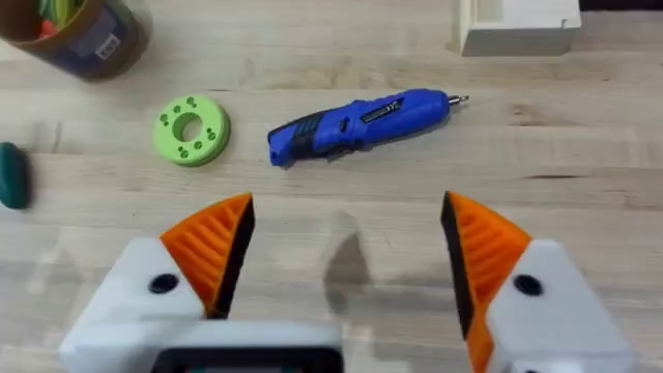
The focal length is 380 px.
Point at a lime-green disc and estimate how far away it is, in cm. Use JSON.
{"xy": [194, 151], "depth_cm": 44.3}
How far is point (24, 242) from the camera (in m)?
0.47
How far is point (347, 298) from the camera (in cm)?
40.1
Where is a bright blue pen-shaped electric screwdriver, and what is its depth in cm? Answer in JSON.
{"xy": [346, 128], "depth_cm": 40.6}
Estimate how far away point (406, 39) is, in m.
0.47
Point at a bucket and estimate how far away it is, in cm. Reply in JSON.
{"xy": [88, 48], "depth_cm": 45.4}
